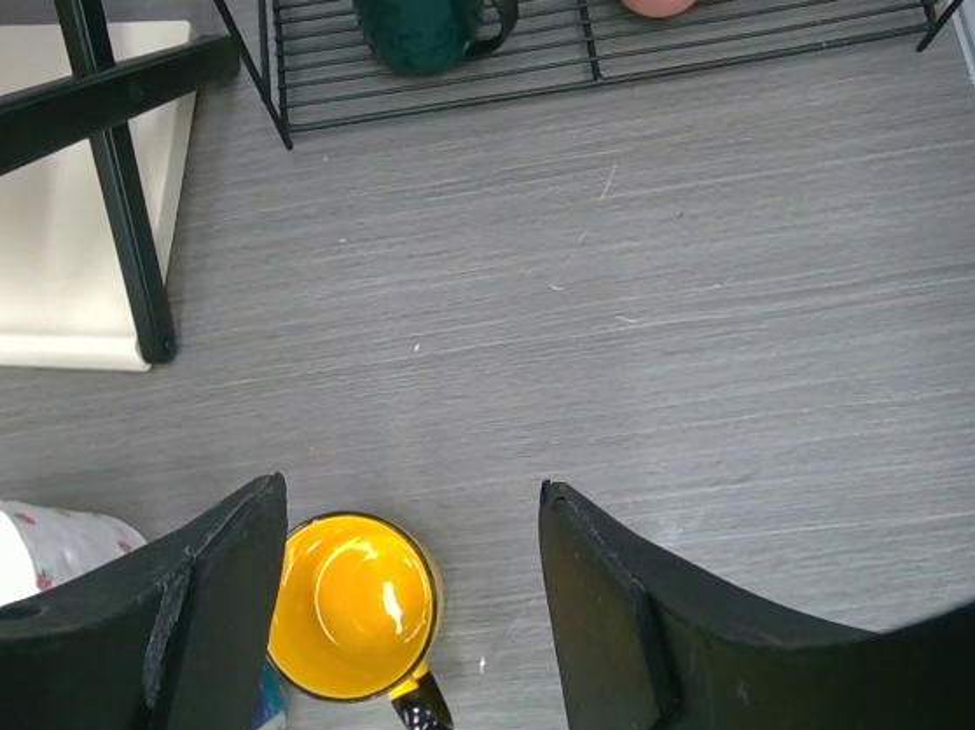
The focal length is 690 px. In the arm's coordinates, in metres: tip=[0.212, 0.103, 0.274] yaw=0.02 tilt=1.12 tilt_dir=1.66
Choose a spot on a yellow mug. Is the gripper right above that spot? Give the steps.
Yellow mug: at (359, 603)
Going straight down, the gripper lands at: (479, 556)
Gap right in the image ≈ -0.069 m
Gap up in the image ≈ -0.027 m
Image right, in the arm's axes = (cos(yaw), sin(yaw)) = (cos(0.02), sin(0.02)) = (1.000, 0.020)
Image up, in the arm's axes = (-sin(yaw), cos(yaw)) = (-0.020, 1.000)
Move = gap right × image right + gap up × image up = -0.069 × (1.000, 0.020) + (-0.027) × (-0.020, 1.000) = (-0.068, -0.028) m
Target = tip + move = (0.212, 0.103) + (-0.068, -0.028) = (0.144, 0.075) m
Length of the move = √((-0.068)² + (-0.028)²) = 0.074 m
Lined up (within 0.02 m)? 0.074 ≥ 0.02, so no
